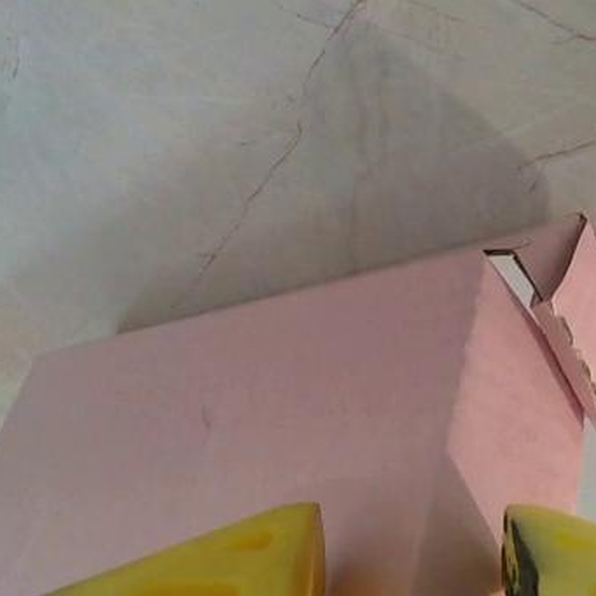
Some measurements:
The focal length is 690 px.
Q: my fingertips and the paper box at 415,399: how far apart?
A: 2.6 cm
